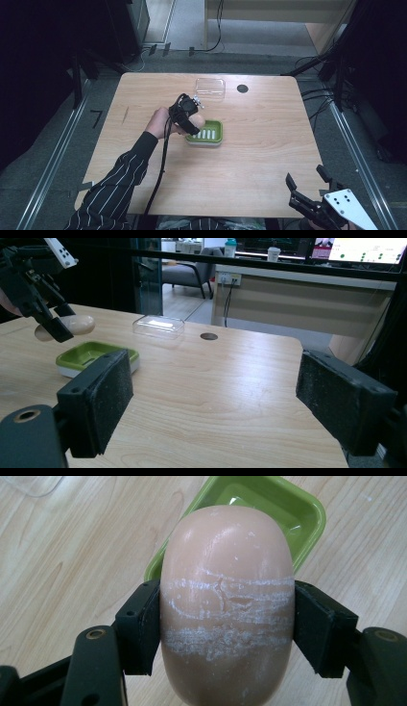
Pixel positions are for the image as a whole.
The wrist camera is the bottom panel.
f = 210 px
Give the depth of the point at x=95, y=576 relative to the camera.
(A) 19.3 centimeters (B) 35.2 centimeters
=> (A)
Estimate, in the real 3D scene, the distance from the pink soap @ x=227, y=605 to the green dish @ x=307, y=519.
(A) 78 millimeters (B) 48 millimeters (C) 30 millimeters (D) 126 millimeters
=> (D)
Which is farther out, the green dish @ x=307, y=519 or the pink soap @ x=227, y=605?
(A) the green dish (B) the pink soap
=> (A)
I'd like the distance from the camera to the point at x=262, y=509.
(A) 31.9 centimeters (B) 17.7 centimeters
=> (B)
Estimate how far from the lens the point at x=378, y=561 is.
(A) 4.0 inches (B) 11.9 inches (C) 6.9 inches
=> (C)
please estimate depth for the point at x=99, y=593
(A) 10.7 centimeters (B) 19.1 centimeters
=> (B)
